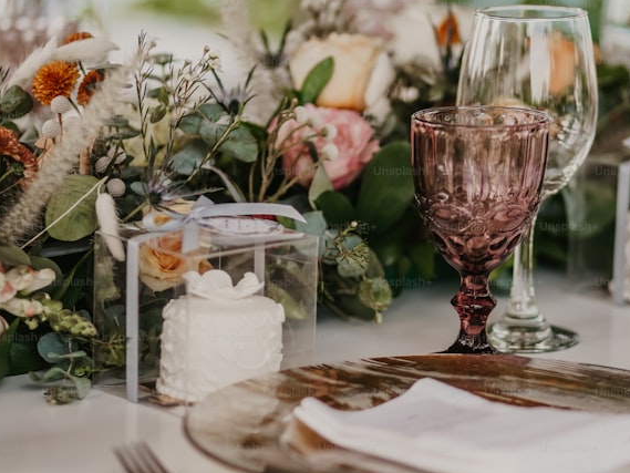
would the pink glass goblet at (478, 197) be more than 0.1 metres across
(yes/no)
No.

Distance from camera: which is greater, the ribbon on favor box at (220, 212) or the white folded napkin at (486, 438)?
The ribbon on favor box.

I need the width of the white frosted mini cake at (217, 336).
0.06 metres.

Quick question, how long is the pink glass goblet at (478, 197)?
0.15 metres.

